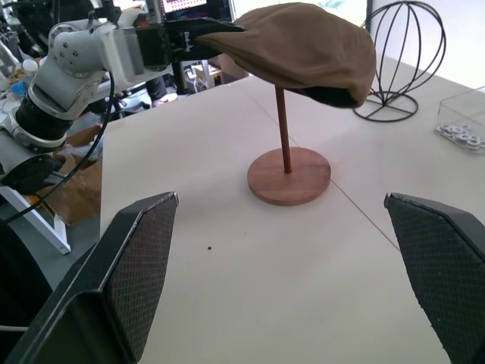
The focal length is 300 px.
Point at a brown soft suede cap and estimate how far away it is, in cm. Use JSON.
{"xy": [298, 47], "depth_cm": 34.0}
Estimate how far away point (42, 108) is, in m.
0.35
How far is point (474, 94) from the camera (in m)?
0.55
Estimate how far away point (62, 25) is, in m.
0.31
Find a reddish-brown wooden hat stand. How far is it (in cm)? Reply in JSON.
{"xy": [289, 176], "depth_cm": 51.9}
